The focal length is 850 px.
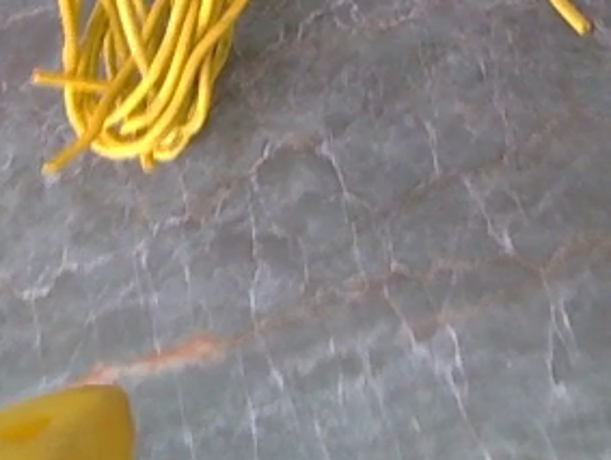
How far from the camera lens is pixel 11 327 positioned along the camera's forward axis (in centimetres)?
24.4

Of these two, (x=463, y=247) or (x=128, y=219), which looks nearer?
(x=463, y=247)

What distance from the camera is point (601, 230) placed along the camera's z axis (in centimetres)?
16.6

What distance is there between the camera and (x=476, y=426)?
17.7 centimetres

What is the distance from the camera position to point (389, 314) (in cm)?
18.8

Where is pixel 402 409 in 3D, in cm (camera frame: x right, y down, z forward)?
(2.1, 3.8, 18.5)

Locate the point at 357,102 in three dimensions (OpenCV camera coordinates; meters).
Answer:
(0.012, -0.030, 0.196)

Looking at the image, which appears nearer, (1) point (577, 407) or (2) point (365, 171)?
(1) point (577, 407)

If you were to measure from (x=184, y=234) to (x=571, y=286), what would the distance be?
0.097 metres

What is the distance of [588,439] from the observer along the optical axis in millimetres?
166

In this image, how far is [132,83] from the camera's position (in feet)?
0.641

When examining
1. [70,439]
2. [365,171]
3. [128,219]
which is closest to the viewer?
[70,439]

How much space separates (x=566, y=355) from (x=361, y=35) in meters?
0.086

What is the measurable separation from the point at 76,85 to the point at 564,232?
0.112m

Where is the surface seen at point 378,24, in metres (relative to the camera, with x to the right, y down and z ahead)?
(0.017, -0.048, 0.194)

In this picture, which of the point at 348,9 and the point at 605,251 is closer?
the point at 605,251

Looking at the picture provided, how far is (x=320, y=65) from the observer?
0.201m

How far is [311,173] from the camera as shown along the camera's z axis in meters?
0.200

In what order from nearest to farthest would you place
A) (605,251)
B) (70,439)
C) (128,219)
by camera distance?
1. (70,439)
2. (605,251)
3. (128,219)

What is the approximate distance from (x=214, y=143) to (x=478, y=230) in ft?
0.239

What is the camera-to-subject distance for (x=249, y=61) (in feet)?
0.695

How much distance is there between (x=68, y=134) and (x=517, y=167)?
128 mm

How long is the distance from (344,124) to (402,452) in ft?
0.240
